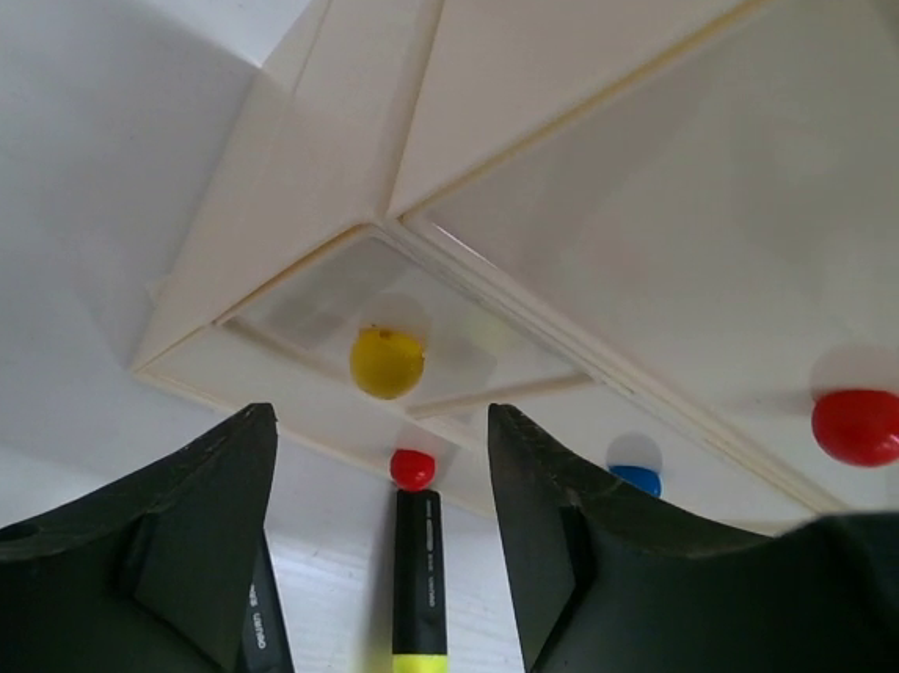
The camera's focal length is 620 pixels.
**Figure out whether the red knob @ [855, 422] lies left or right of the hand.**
Right

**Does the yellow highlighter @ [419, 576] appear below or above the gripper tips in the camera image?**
Below

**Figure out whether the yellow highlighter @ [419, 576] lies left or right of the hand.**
Right

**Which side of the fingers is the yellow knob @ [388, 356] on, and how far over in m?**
0.003 m right

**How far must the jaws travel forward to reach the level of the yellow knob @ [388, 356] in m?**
Around 0.014 m

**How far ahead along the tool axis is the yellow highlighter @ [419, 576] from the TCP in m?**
Around 0.012 m

